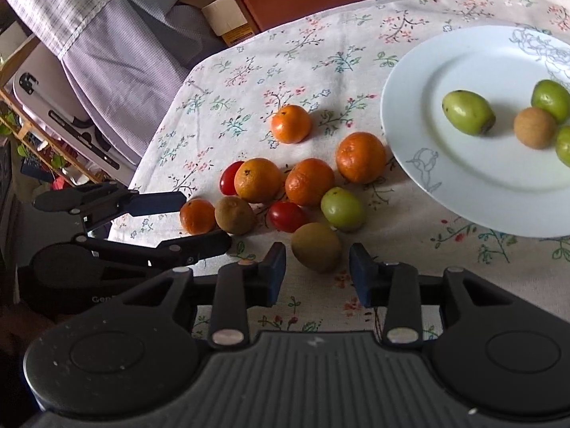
depth reading for the brown egg-shaped fruit: 160 millimetres
the brown egg-shaped fruit measured width: 31 millimetres
viewer distance to the white oval china plate: 165 millimetres
